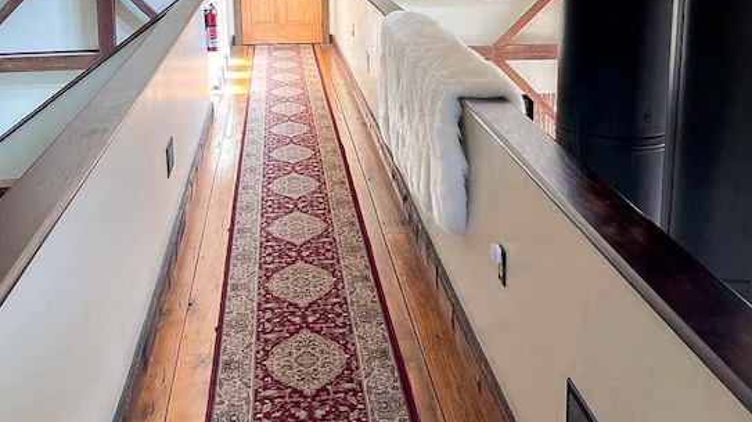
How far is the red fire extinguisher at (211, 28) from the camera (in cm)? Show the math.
Opposite edges: (210, 4), (212, 52)
Physical span: about 34.0 cm
Span in the image = sqrt((212 - 210)^2 + (52 - 4)^2) = 48 px
Focal length: about 830 px
Distance from the camera = focal length * physical span / span in the image = 830 * 34.0 / 48 = 587.9 cm
